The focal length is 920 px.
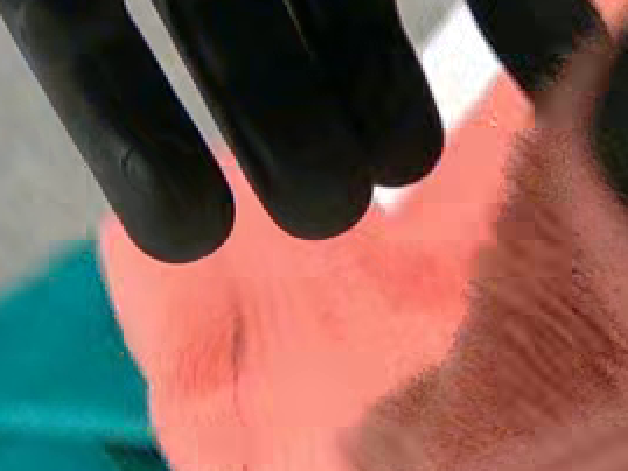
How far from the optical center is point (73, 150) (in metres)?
0.657

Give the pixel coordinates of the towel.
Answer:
[542,425]

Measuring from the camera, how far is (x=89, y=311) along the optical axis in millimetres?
343

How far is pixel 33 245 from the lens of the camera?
656 mm

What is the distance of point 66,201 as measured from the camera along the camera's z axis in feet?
2.162
